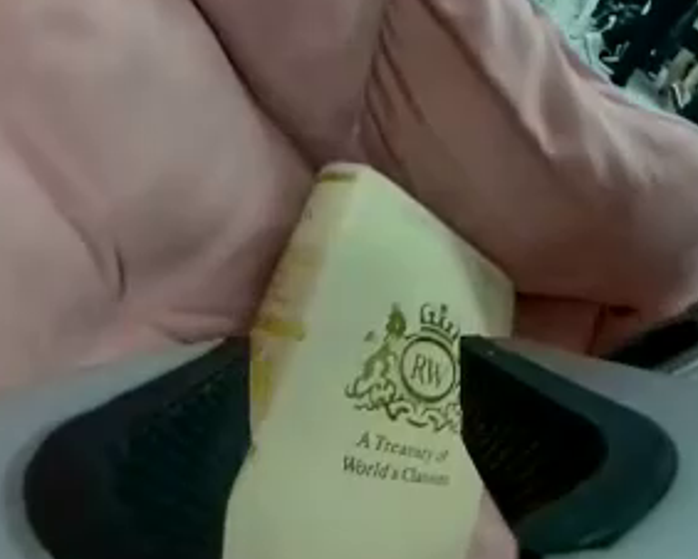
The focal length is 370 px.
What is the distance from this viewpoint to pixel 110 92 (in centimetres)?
11.7

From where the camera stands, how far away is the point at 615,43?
2.080 m

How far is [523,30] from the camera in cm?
18.7

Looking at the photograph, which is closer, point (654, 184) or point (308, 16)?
point (308, 16)

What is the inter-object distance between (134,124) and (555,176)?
0.237 m

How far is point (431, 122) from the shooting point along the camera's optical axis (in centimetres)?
21.1

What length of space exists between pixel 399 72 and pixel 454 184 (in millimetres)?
79

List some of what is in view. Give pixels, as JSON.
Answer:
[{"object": "book", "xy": [355, 448]}]

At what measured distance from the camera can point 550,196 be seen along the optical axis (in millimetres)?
223

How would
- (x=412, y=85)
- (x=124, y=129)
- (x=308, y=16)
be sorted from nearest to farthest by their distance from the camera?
1. (x=124, y=129)
2. (x=308, y=16)
3. (x=412, y=85)

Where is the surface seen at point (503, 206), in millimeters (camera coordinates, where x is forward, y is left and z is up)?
(230, -101, 44)

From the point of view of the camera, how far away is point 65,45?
100 mm

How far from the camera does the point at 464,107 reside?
0.667 feet

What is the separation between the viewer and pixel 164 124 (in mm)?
139

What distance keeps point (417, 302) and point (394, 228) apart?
39 mm

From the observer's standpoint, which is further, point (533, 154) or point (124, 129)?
point (533, 154)

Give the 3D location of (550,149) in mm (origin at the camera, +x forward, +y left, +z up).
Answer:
(207, -128, 76)

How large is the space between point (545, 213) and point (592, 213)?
1.39 inches
